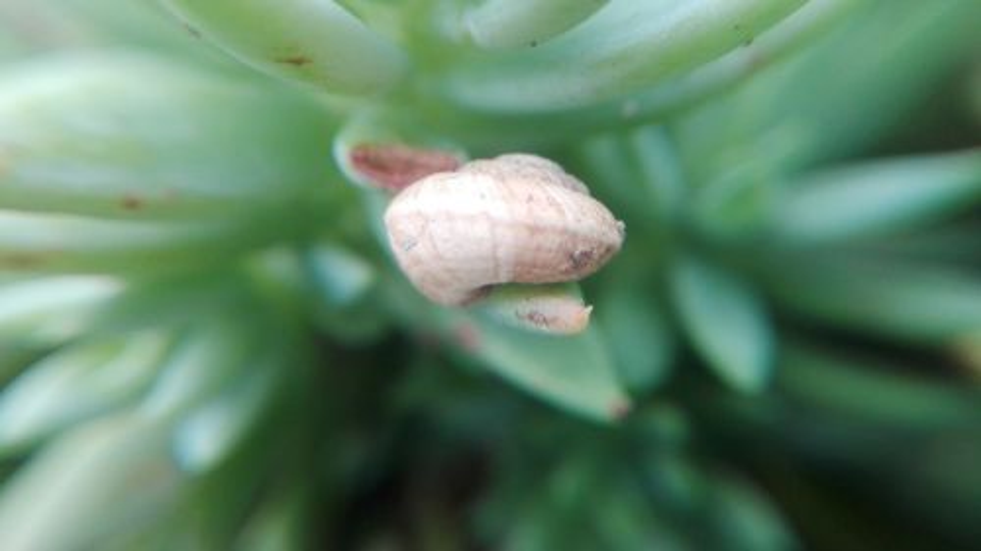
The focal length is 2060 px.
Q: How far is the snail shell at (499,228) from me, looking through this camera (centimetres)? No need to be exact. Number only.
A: 9
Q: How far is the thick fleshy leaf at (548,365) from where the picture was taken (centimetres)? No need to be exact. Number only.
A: 12
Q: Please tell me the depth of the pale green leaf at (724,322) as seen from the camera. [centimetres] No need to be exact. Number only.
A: 13
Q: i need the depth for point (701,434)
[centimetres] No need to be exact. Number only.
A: 14
